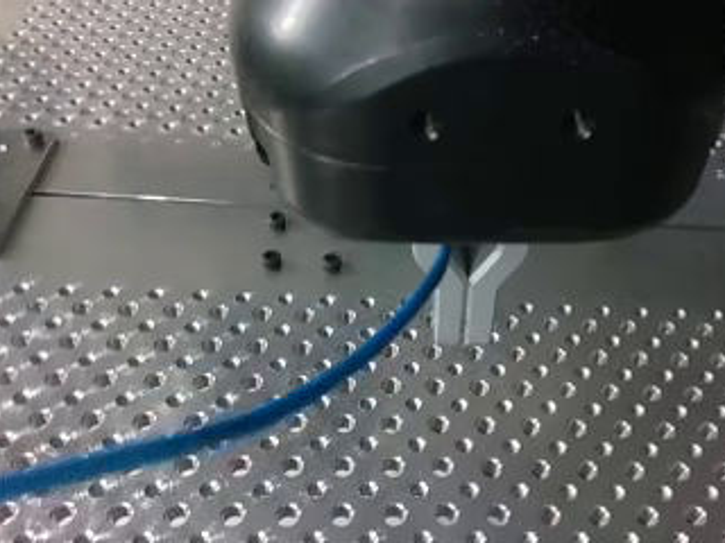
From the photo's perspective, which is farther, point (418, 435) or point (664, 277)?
point (664, 277)

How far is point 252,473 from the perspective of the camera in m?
0.269

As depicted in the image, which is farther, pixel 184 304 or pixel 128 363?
pixel 184 304

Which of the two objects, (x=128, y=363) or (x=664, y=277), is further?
(x=664, y=277)

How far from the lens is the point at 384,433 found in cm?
28.5

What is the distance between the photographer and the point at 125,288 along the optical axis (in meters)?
0.336

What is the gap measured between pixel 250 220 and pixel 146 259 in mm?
57

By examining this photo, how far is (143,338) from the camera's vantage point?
315 millimetres

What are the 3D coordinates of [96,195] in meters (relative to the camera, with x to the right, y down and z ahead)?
(-0.142, -0.041, 0.385)

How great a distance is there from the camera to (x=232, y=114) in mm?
447

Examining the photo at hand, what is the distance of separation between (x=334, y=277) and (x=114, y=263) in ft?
0.350

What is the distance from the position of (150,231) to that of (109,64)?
0.177 meters

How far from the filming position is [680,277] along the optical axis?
14.30 inches

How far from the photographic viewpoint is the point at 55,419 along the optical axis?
0.931 ft

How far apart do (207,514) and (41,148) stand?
25.0 cm

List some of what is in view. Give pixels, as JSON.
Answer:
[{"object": "blue cable", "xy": [266, 408]}]

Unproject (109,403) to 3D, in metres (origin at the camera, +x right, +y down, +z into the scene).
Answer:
(-0.103, 0.054, 0.290)

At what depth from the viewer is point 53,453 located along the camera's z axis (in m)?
0.272
